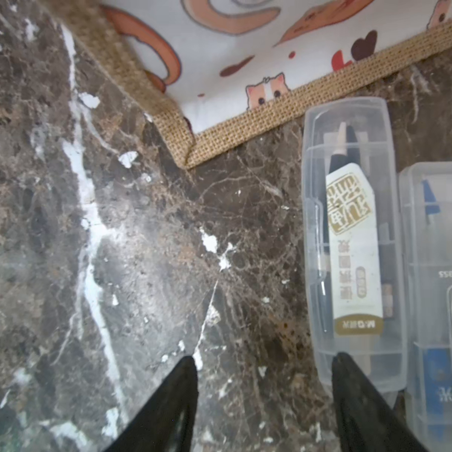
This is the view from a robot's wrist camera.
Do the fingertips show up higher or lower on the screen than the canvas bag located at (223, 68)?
lower

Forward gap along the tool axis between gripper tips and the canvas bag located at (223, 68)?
roughly 5 cm

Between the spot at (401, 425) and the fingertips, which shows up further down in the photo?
the spot at (401, 425)

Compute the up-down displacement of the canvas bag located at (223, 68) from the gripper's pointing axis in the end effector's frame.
9 cm up

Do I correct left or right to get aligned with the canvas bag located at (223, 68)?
left

